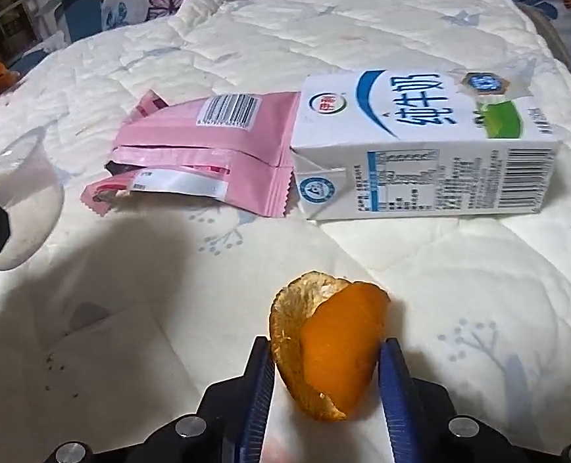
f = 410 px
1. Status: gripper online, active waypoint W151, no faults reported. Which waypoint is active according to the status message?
Waypoint W151
2. Are the camera and the white milk carton at (422, 146) more than 30 cm apart? Reply YES or NO.
NO
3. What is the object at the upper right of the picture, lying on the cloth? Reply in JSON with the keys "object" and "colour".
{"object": "carton", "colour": "white and blue"}
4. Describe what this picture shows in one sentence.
A black two-fingered gripper is at a partly peeled orange fruit on a pale quilted cloth, with a pink wrapper and a white and blue carton lying behind it.
5. distance from camera to the orange peel at (329, 349)? Reply in plain English.
The camera is 11.4 cm from the orange peel at (329, 349).
6. Where along the depth axis is the pink wrapper at (204, 138), counting from the camera? Reply in plain English.
19.9 cm or so.
7. Point (215, 157) — depth? Reply in plain English.
Around 19.4 cm.
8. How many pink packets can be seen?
One pink packet
